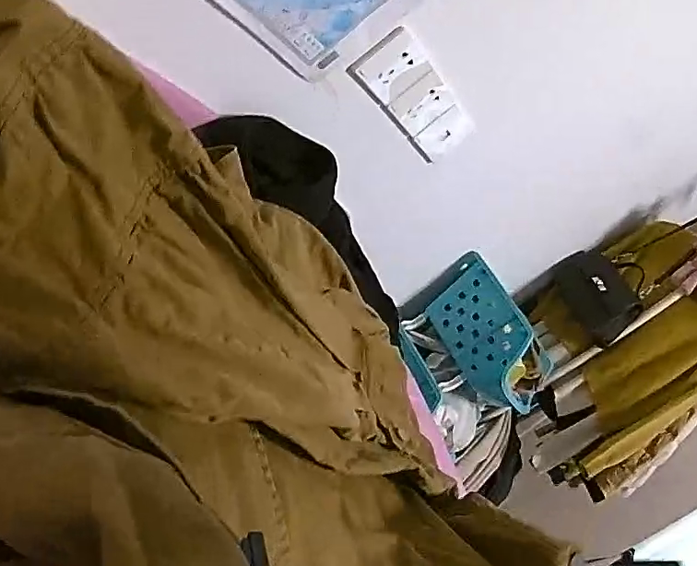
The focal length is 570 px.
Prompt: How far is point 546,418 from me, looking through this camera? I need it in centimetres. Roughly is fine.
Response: ~132 cm

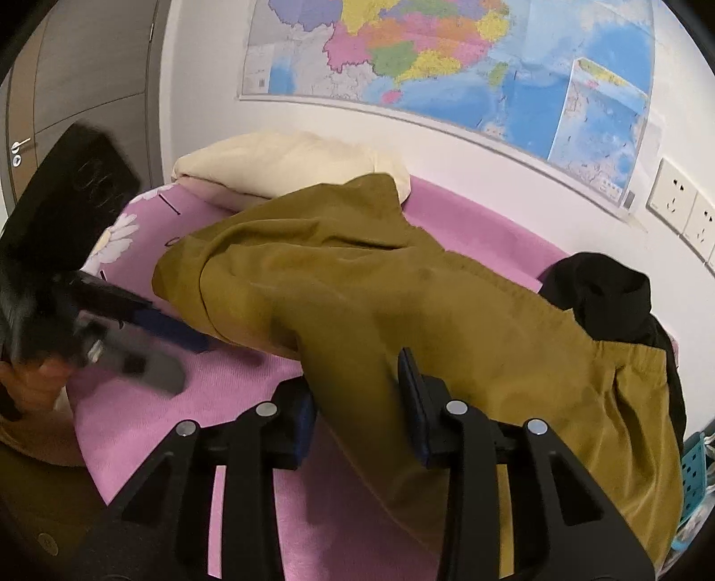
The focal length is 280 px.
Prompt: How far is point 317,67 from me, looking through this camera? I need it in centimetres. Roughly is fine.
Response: ~42 cm

